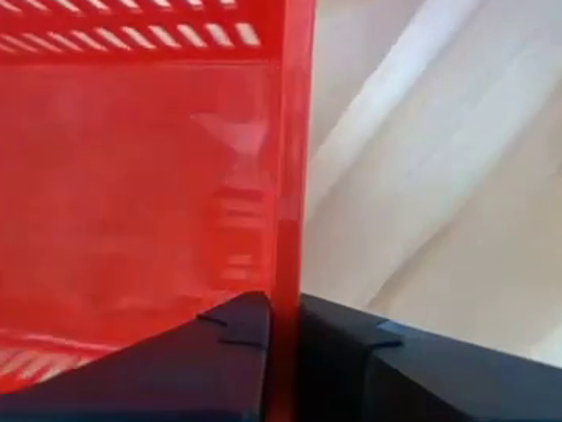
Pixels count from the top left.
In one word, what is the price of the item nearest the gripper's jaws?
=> Unknown.
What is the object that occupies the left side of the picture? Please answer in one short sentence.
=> It is a red plastic basket.
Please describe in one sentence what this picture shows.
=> The picture shows the dark jaws of a gripper at the rim of a red plastic basket with slotted openings, beside a pale, blurred surface.
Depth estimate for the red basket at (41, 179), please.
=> 0.171 meters.
